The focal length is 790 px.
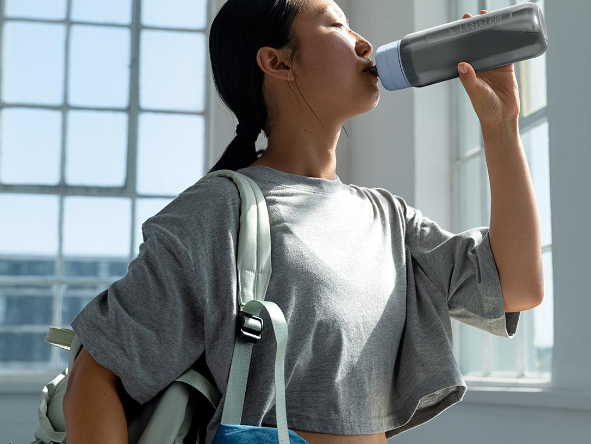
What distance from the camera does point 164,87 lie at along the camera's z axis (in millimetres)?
3585

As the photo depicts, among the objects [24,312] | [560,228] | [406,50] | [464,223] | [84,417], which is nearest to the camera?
[84,417]

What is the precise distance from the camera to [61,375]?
0.90 metres

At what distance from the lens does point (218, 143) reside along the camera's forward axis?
3.45 meters

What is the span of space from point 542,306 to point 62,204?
218 centimetres

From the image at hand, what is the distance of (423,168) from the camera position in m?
2.69

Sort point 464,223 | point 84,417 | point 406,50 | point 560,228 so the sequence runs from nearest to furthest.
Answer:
point 84,417, point 406,50, point 560,228, point 464,223

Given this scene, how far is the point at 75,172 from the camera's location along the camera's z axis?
137 inches

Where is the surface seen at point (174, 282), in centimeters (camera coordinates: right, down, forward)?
(-11, 6, 74)

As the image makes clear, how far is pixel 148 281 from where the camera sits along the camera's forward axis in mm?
744

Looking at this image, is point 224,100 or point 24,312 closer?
point 224,100

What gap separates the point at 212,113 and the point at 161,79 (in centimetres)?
29

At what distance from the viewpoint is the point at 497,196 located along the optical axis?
854 millimetres

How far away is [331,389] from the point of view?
2.50ft

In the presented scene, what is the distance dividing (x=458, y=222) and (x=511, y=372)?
60cm

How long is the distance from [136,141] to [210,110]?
14.0 inches

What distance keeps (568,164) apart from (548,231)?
291 mm

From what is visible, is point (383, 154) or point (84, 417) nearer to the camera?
point (84, 417)

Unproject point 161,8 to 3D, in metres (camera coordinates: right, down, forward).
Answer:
(-0.61, -0.97, 3.62)

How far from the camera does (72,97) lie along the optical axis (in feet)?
11.5

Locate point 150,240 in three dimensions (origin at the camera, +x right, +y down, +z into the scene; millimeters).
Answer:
(-138, 17, 765)

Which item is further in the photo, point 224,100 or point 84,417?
point 224,100

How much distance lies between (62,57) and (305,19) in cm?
286
